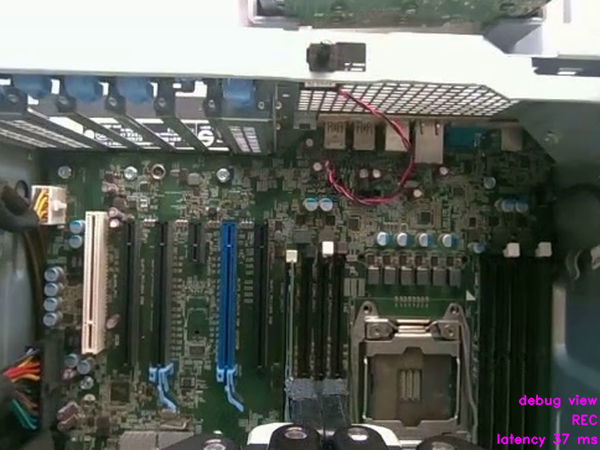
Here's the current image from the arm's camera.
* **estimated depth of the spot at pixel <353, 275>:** 315 millimetres
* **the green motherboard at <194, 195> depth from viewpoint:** 311 millimetres
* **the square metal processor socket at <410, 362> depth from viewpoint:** 313 millimetres
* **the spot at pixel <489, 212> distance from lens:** 319 millimetres
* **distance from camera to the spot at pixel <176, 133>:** 241 millimetres
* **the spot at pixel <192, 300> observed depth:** 311 millimetres
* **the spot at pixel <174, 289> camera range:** 310 millimetres
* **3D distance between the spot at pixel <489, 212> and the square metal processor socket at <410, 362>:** 109 millimetres
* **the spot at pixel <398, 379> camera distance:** 313 millimetres
